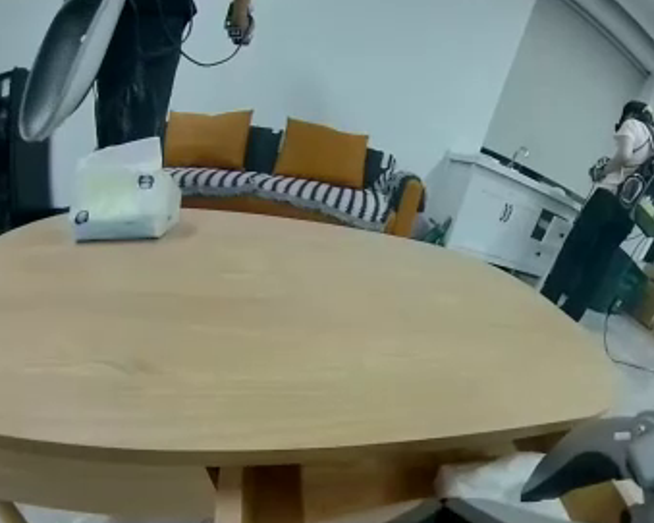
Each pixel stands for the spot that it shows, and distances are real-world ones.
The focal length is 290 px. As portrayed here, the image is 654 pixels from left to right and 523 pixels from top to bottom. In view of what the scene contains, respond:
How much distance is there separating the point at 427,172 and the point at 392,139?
338 millimetres

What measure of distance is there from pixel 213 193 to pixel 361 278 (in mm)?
1329

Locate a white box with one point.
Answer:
(124,199)

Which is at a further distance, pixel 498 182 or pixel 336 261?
pixel 498 182

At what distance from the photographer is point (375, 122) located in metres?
1.99

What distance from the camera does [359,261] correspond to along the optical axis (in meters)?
0.42

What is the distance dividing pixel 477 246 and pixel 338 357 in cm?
188.1

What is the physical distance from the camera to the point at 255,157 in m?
1.98

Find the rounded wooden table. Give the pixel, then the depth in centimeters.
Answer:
(193, 332), 22.6 centimeters

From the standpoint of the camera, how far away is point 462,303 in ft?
1.12

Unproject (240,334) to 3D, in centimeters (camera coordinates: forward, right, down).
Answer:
(22.9, -6.8, 5.3)

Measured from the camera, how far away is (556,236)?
1.62 metres

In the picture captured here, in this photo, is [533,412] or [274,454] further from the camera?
[533,412]

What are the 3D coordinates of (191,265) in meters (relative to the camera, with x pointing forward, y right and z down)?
(0.340, -0.149, 0.000)

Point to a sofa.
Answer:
(292, 170)

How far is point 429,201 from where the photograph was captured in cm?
214.8

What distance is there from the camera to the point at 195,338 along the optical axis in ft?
0.72

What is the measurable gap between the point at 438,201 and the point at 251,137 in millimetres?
1291

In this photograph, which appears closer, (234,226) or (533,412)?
(533,412)

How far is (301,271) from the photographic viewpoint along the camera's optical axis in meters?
0.36
